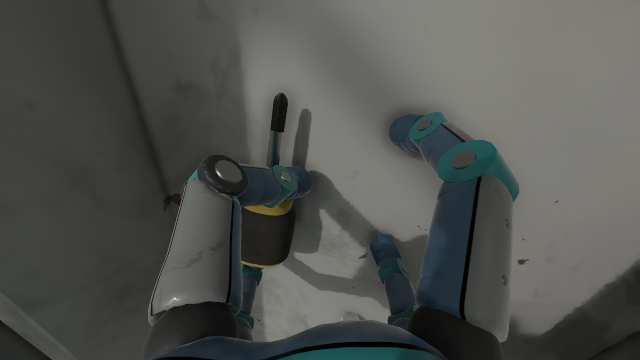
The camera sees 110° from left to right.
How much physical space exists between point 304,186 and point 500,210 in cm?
7.3

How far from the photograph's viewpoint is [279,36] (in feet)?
0.309

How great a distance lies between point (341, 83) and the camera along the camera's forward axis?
102mm

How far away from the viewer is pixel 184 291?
42 millimetres

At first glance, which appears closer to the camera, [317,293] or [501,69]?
[501,69]

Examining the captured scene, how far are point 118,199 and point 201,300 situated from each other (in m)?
0.102

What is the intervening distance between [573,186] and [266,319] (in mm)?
251

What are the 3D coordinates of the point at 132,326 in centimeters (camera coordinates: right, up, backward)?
(-10.6, -8.3, -12.7)

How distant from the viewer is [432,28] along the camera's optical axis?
89mm

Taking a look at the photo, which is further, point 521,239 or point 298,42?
point 521,239

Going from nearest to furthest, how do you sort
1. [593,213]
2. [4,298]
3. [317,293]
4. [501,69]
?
[4,298], [501,69], [593,213], [317,293]

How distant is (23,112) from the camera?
0.072m

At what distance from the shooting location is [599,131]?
10.6 centimetres

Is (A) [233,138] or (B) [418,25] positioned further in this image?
(A) [233,138]

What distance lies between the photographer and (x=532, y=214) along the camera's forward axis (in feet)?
0.438

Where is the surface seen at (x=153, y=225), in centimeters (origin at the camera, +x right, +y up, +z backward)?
(-10.0, -2.7, -13.5)

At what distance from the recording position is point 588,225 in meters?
0.135

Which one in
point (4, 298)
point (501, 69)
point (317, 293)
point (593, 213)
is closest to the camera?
point (4, 298)

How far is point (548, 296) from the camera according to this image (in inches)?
6.80

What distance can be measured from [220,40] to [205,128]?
43 millimetres

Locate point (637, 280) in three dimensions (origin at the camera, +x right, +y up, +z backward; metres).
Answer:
(0.222, -0.070, -0.157)
